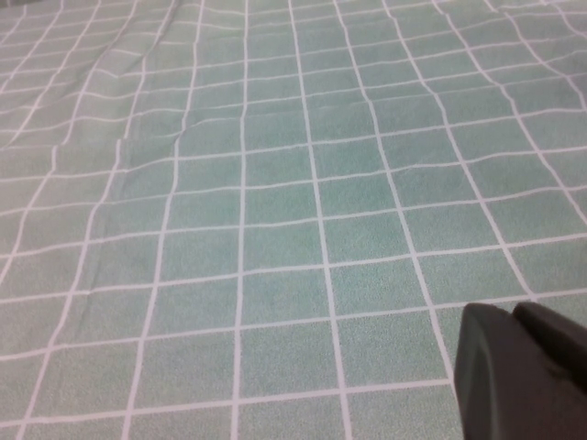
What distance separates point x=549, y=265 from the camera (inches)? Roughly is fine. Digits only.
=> 11
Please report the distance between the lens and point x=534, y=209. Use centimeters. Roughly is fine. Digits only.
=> 32
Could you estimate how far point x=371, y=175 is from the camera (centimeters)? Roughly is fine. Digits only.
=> 36
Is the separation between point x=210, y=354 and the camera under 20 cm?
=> no
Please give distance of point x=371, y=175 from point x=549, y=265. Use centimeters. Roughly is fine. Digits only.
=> 12
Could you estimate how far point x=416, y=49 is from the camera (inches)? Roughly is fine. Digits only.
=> 19
